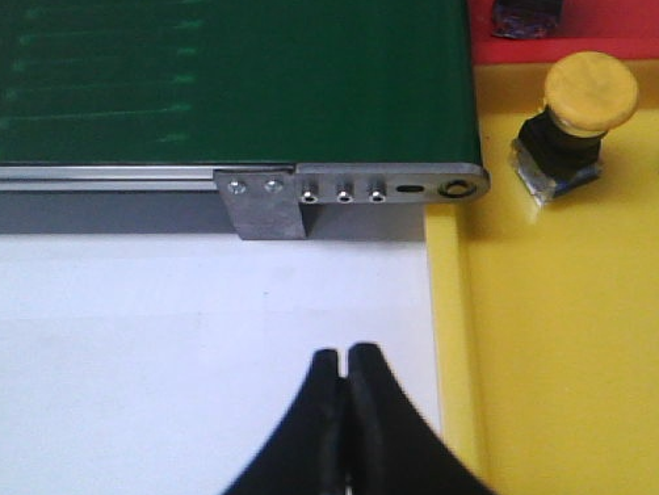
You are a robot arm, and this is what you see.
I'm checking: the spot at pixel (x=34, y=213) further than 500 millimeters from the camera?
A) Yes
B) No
B) No
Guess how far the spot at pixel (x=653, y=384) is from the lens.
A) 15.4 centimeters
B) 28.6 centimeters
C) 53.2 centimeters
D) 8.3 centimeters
B) 28.6 centimeters
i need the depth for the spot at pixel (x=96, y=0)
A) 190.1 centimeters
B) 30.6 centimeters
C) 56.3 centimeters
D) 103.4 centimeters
B) 30.6 centimeters
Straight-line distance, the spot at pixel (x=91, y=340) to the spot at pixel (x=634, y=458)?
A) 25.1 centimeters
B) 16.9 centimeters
A) 25.1 centimeters
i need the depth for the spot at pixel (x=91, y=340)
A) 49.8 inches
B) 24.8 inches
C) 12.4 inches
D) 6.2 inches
C) 12.4 inches
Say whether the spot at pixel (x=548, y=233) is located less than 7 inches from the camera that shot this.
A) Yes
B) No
B) No
